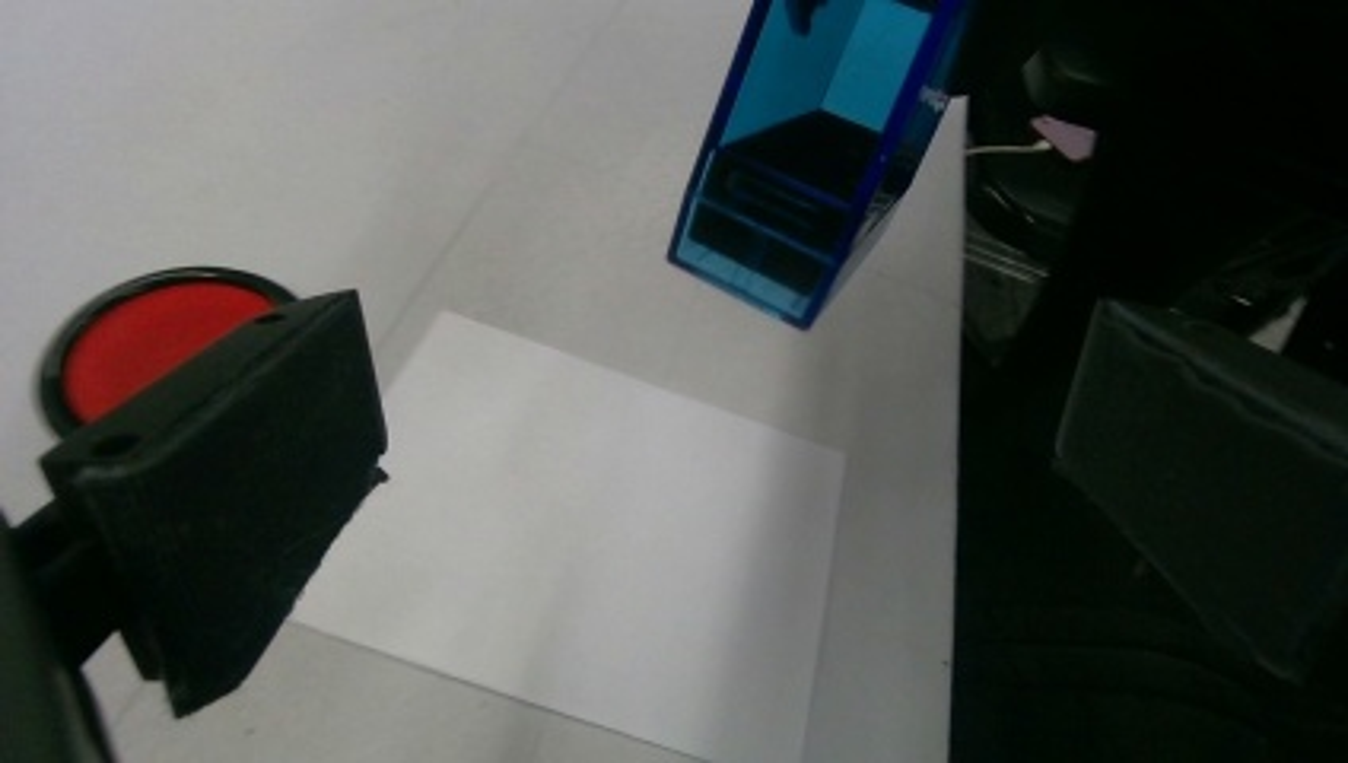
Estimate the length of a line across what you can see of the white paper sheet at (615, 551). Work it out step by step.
True size ≈ 13.3 cm
Opposite edges: (396, 475), (822, 623)
Size in pixels = √((822 − 396)² + (623 − 475)²) = 451 px
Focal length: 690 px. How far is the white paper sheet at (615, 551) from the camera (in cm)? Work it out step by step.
Depth = focal length × true size / size in pixels = 690 × 13.3 / 451 = 20.3 cm
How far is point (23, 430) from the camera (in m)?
0.188
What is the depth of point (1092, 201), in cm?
37.7
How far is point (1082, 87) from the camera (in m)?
0.296
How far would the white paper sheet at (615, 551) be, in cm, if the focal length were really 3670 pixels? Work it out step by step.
Depth = focal length × true size / size in pixels = 3670 × 13.3 / 451 = 108.2 cm
